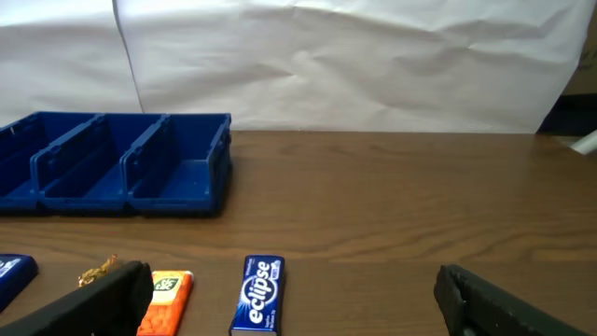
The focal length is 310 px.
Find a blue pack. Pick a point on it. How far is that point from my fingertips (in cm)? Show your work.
Where the fingertips would meet: at (297, 265), depth ≈ 9.9 cm
Blue pack: at (257, 314), depth ≈ 24.0 cm
Forward = object depth - fingertip depth = 24.0 - 9.9 = 14.1 cm
Right of the fingertips ≈ -3.1 cm
Down from the fingertips ≈ 8.2 cm
Distance = √(forward² + right² + down²) = √(14.1² + (-3.1)² + 8.2²) = 16.6 cm
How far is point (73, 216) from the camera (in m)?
0.371
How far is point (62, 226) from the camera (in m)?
0.358
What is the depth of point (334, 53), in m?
0.525
